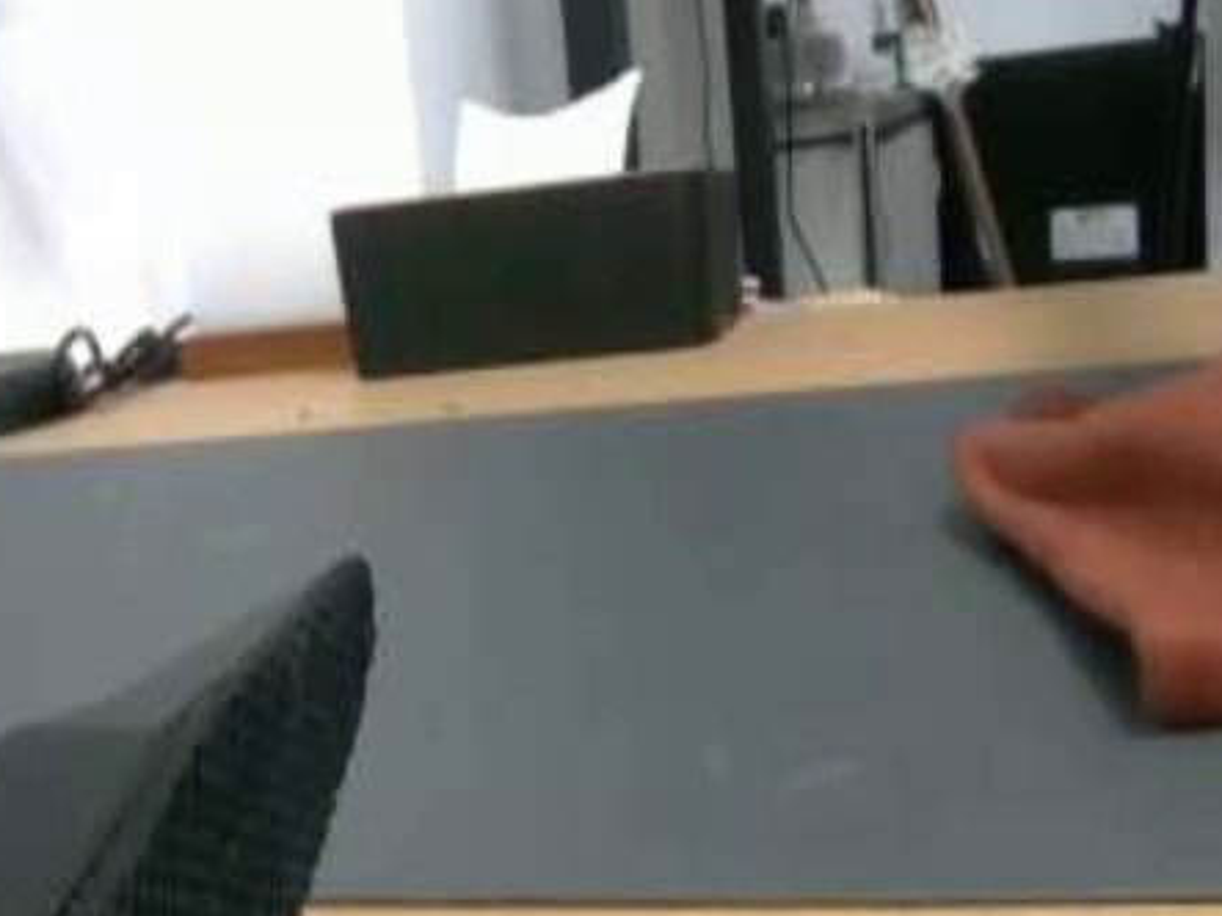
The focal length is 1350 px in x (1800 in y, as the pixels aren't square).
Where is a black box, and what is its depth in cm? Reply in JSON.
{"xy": [566, 266], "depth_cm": 80.3}
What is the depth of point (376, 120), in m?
0.919
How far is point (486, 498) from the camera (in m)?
0.532
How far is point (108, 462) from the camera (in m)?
0.687
